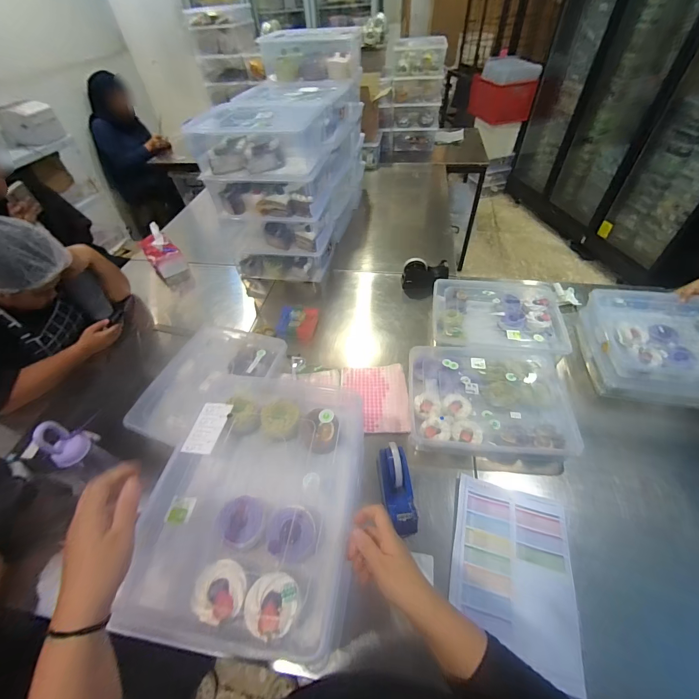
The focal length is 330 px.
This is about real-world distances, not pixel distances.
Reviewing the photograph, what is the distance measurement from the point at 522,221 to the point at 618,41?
98.6 cm

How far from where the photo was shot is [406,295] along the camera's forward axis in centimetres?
110.2

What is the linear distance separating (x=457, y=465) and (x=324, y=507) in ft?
1.173

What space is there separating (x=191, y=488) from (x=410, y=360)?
57.1 cm

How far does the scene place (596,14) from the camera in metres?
1.803

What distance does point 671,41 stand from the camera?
1.677m

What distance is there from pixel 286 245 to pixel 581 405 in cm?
97.9

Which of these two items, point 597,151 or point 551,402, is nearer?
point 551,402

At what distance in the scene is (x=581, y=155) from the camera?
7.029 ft

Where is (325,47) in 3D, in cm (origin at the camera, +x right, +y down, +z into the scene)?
(-8.5, -108.2, 117.0)

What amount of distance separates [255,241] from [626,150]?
2.119 meters

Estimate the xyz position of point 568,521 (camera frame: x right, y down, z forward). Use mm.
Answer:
(427, 335, 636)

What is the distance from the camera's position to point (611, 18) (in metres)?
1.710

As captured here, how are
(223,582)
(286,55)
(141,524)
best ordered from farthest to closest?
(286,55) > (141,524) > (223,582)

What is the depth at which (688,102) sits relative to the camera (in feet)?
5.021

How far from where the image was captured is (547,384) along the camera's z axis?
78.6cm

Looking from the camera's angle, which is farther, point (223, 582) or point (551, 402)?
point (551, 402)

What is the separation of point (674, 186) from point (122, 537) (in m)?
2.530

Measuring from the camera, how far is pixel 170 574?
451 mm

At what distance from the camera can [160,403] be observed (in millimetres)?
807

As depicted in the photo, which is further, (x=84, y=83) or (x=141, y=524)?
(x=84, y=83)

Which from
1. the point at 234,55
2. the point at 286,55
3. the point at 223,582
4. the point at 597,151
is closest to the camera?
the point at 223,582

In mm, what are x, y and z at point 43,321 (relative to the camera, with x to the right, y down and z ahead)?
(-853, -78, 910)
